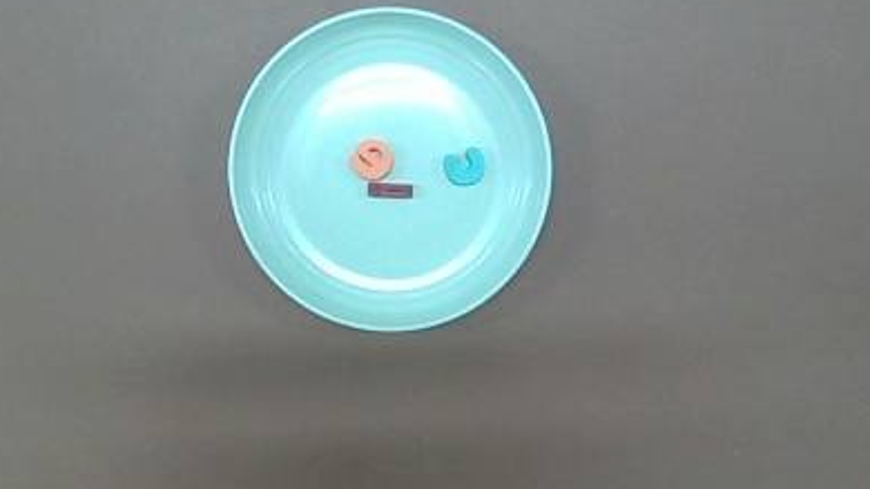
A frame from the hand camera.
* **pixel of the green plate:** x=306, y=237
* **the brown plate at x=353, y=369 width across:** not in frame
